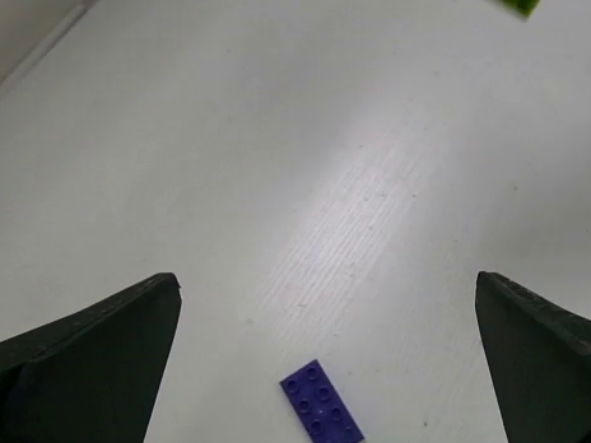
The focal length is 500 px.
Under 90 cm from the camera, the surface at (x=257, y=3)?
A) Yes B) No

A)

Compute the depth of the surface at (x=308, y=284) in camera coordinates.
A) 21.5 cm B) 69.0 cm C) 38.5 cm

C)

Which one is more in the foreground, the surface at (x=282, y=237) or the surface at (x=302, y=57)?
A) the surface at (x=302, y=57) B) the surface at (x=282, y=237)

B)

